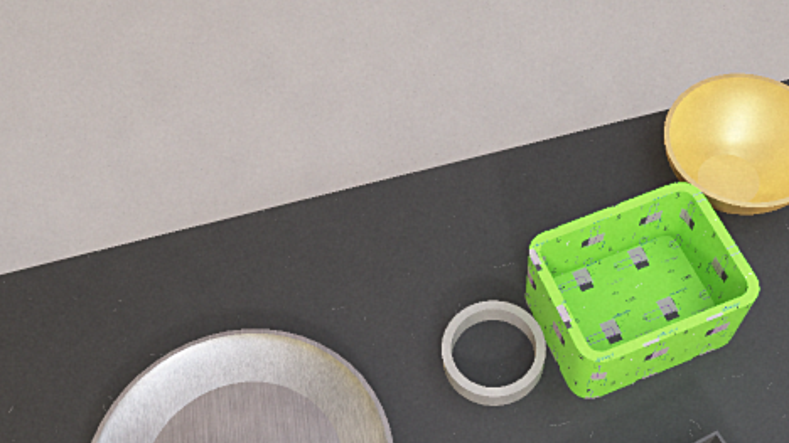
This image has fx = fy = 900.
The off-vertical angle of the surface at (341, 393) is 71°.
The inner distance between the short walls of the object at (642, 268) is 14.6 cm.
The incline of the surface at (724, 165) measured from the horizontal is 0°.
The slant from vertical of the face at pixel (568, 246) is 0°.
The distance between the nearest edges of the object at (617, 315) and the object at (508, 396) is 0.5 cm.
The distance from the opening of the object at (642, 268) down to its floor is 7.8 cm.
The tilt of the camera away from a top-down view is 31°.
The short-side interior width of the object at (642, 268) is 11.1 cm.
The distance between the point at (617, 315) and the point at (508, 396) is 13.1 cm.
